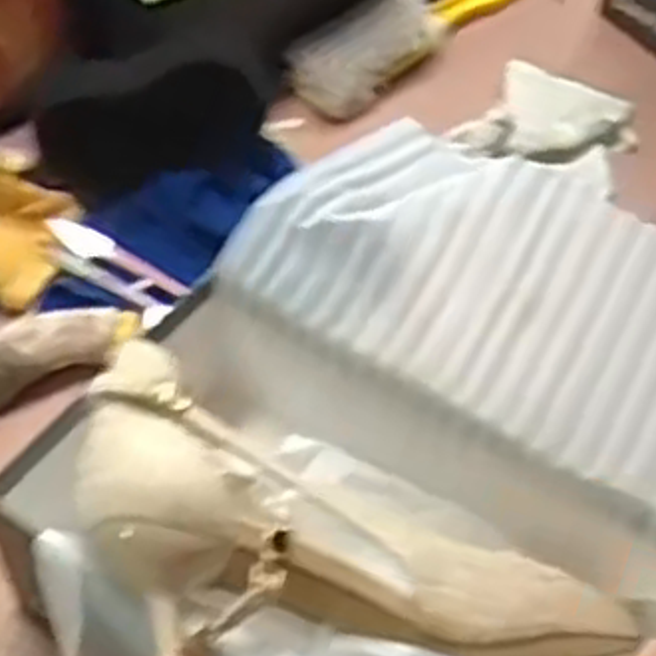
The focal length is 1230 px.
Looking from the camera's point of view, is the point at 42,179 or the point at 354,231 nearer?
the point at 354,231

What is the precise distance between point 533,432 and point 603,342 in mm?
53

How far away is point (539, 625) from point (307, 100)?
394 millimetres

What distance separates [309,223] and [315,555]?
16.5cm

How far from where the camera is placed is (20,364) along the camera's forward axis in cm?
61.4

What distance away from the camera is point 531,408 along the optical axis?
1.902 feet

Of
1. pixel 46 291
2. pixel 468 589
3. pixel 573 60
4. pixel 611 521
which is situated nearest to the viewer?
pixel 468 589

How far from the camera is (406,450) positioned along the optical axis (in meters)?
0.555

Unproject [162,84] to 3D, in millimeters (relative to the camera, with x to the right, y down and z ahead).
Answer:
(-87, -127, 653)

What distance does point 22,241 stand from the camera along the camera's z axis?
671 mm

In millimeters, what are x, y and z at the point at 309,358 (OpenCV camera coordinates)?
(-8, 14, 557)

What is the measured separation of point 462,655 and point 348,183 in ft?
0.722

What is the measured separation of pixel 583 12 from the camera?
82.0cm

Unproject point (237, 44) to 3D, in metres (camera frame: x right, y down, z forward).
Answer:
(-0.048, -0.151, 0.667)

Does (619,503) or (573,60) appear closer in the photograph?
(619,503)

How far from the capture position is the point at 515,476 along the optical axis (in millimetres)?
528

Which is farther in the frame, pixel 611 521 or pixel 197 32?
pixel 197 32

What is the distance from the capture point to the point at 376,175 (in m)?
0.567

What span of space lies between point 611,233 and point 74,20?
313 millimetres

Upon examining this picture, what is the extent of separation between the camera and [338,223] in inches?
21.55

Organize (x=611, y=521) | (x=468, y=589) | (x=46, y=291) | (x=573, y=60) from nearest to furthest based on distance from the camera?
(x=468, y=589), (x=611, y=521), (x=46, y=291), (x=573, y=60)

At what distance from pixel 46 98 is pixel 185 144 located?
7.7 centimetres

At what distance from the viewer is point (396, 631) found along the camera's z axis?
457 millimetres
